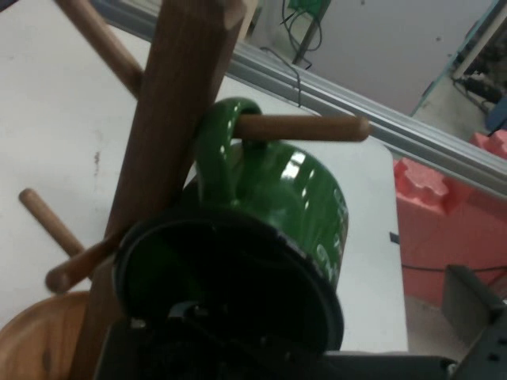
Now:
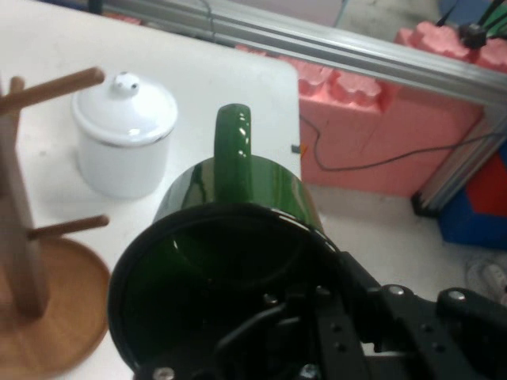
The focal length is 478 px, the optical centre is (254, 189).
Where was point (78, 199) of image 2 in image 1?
hidden
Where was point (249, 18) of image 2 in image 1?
[335, 95]
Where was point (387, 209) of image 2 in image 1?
[431, 317]
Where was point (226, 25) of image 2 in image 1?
[311, 98]
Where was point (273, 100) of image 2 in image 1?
[369, 181]
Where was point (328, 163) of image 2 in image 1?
hidden
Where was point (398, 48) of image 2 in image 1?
[478, 151]
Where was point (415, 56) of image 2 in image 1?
[496, 163]
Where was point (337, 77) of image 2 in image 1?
[405, 170]
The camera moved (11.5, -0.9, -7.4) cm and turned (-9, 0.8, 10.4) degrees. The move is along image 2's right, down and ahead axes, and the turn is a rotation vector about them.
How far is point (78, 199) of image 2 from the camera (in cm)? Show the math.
Match in image 1: hidden, so can't triangulate
Depth by eye: about 56.9 cm
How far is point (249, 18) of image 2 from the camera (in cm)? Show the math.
Match in image 1: (335, 95)
Lens distortion: small
Without the rotation = (335, 95) rotated by (9, -0.8, -10.4) degrees = (306, 1)
Shift in x = 306 - 249 = 57 px
Pixels from centre = 306 - 254 = 52 px
Depth = (focal length * move right - pixels from centre * move ahead) / shift = (478 * 11.5 - 52 * (-7.4)) / 57 = (5497 - (-384.8)) / 57 = 5881.8 / 57 = 103.2 cm
